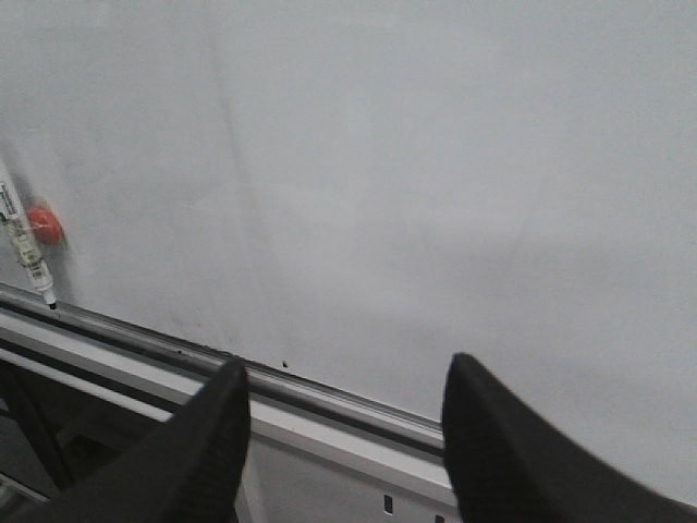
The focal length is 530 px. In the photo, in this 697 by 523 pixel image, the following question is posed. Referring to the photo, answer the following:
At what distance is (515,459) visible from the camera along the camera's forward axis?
0.076 meters

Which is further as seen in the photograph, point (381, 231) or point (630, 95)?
point (381, 231)

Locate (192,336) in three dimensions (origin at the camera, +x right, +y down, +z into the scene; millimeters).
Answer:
(-121, 65, 403)

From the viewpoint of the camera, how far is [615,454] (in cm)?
30.7

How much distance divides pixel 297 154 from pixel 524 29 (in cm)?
12.3

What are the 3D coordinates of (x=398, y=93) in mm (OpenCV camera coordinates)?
(20, -69, 236)

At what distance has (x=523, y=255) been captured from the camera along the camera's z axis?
0.842 ft

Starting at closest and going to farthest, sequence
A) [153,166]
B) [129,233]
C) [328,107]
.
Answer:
[328,107] < [153,166] < [129,233]

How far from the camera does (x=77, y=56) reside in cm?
29.6

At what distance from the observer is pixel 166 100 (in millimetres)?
290

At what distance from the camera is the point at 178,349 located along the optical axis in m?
0.411

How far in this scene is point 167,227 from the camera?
347mm

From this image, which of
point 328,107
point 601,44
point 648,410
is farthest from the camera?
point 648,410

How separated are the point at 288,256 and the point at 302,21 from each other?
13.6cm

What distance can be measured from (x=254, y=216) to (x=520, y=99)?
0.163 m

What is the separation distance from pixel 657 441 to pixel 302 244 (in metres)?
0.222

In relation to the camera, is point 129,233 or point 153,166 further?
point 129,233

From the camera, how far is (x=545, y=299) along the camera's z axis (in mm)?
266

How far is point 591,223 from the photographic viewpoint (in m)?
0.235

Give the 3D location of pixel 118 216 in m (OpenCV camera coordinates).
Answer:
(-0.158, -0.023, 0.361)

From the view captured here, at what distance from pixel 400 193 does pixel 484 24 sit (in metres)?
0.086

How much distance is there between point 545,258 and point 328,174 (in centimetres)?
11.4

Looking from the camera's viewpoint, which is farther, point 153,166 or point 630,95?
point 153,166
